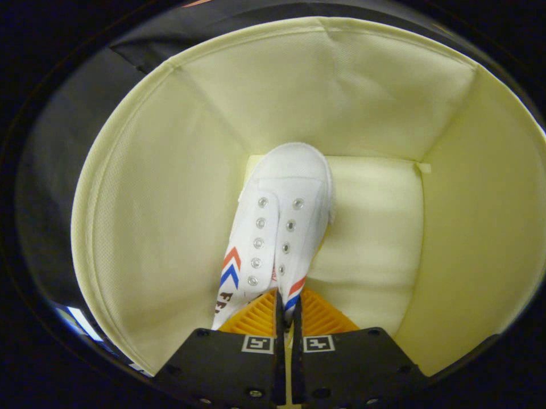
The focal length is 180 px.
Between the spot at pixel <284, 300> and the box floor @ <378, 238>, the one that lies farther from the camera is the box floor @ <378, 238>.
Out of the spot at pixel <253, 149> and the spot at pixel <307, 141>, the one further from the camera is the spot at pixel <253, 149>.
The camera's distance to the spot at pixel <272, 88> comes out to 10.7 centimetres.
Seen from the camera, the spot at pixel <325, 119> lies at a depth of 13.0 centimetres.
